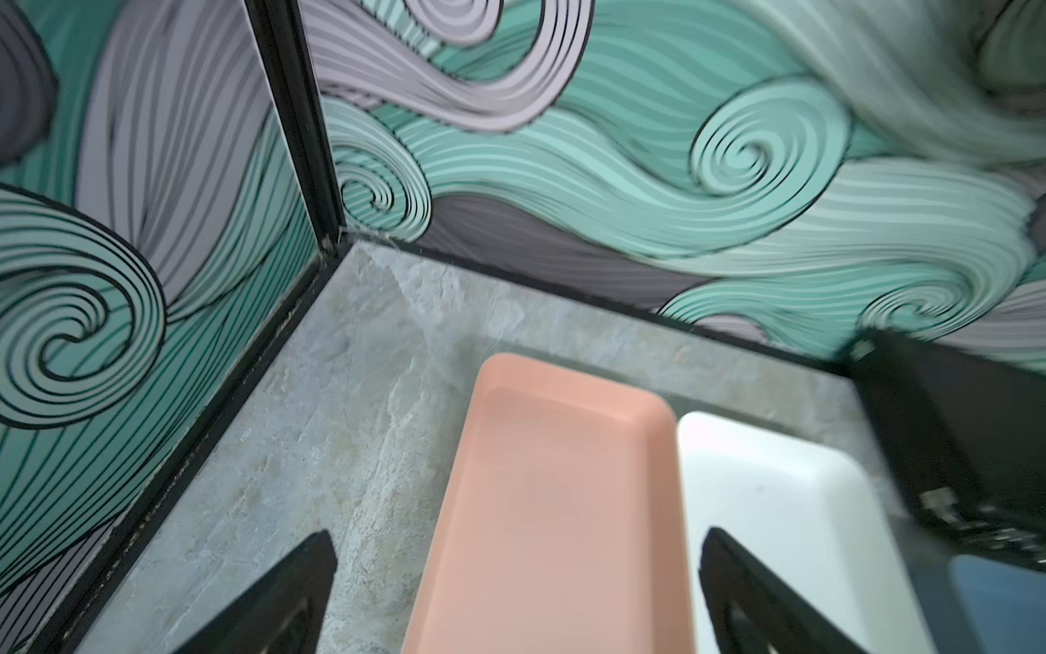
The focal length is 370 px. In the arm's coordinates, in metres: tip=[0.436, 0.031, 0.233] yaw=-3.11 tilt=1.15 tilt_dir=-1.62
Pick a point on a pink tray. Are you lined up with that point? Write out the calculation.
Pink tray: at (557, 564)
Spot straight below the gripper: (462, 607)
Gap right in the image ~ 0.072 m
Gap up in the image ~ 0.026 m
Image right, in the arm's axes = (cos(yaw), sin(yaw)) = (cos(-3.11), sin(-3.11)) = (-1.000, -0.032)
Image up, in the arm's axes = (-sin(yaw), cos(yaw)) = (0.032, -1.000)
Move = gap right * image right + gap up * image up = 0.072 * (-1.000, -0.032) + 0.026 * (0.032, -1.000) = (-0.071, -0.028) m
New position = tip + move = (0.436, 0.031) + (-0.071, -0.028) = (0.365, 0.003) m
Distance to move = sqrt((-0.071)**2 + (-0.028)**2) = 0.076 m
Lined up (within 0.02 m)? 0.076 >= 0.02, so no
